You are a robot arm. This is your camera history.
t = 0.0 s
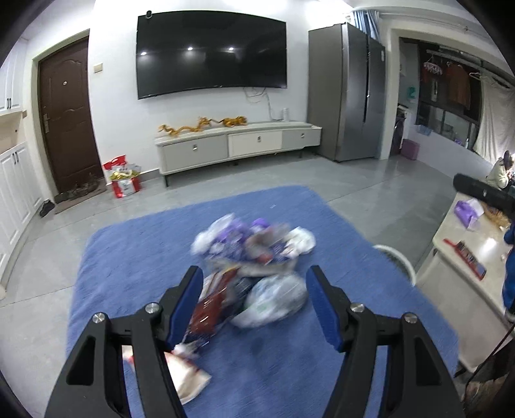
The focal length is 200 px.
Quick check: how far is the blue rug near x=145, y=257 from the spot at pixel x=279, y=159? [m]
2.02 m
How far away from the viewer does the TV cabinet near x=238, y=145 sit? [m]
1.76 m
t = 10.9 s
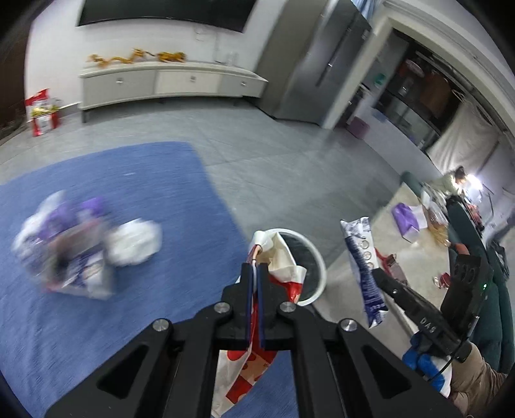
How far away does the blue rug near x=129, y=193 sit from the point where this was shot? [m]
0.25 m
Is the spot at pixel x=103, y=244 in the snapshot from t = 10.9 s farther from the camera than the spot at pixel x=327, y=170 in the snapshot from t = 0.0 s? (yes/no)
No
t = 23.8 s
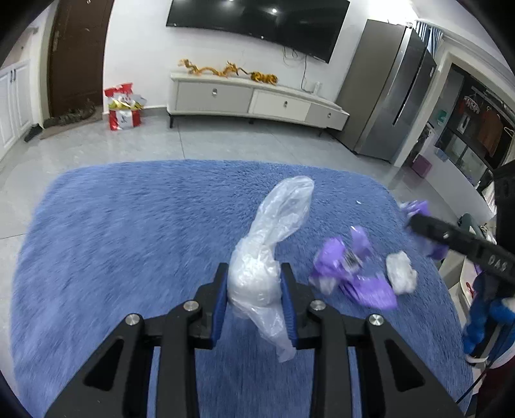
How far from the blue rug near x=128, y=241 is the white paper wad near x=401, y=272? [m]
0.29 m
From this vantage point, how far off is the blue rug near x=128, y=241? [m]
0.15 m
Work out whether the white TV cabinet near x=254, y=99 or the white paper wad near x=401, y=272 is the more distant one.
The white TV cabinet
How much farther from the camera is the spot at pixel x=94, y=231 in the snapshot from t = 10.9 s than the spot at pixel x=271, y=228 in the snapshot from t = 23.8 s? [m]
0.04 m
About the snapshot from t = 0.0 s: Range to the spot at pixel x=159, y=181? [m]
1.72 m
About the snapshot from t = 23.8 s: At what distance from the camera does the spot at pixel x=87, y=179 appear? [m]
0.18 m
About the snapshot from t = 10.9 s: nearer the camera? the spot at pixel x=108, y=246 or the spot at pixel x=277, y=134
The spot at pixel x=108, y=246
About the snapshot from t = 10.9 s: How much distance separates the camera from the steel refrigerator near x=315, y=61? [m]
1.47 m
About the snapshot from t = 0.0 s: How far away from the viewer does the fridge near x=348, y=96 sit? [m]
1.65 m
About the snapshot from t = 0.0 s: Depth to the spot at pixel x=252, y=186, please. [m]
1.58 m
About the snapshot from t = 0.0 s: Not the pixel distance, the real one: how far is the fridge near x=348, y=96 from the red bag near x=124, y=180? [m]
2.35 m
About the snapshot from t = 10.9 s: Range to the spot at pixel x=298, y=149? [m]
1.67 m
